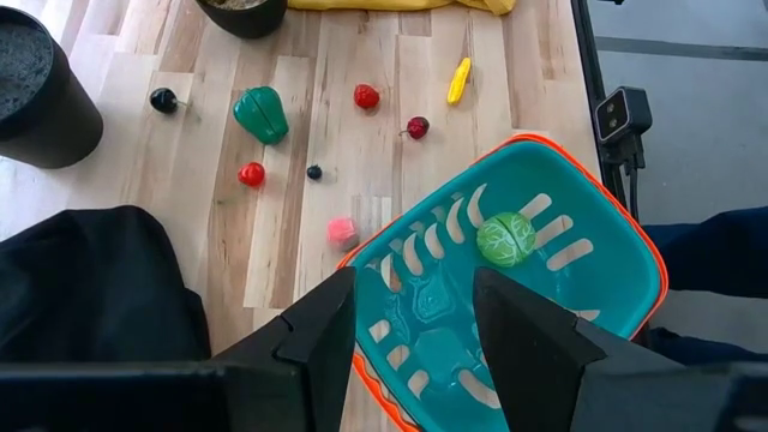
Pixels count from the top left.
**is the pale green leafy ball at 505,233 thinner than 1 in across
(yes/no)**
no

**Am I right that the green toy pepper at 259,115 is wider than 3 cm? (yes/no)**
yes

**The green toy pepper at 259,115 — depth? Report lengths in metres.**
0.371 m

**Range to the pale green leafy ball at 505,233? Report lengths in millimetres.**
356 mm

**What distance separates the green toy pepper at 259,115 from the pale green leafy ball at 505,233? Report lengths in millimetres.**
257 mm

